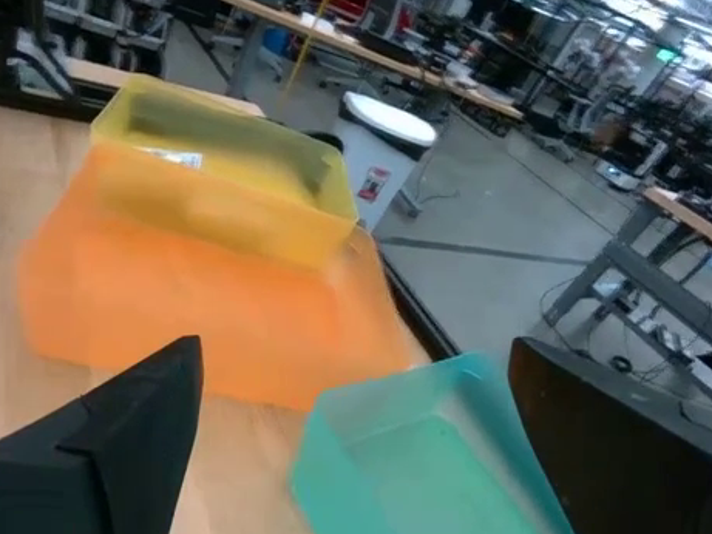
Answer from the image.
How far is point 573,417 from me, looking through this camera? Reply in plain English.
Roughly 0.087 m from the viewpoint.
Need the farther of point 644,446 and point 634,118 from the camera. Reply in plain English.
I think point 634,118.
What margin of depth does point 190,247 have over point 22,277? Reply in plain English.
0.187 m behind.
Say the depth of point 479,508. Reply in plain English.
Estimated at 0.356 m.
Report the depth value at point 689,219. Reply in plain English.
2.143 m or so.
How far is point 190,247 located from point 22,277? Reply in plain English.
Estimated: 0.190 m.
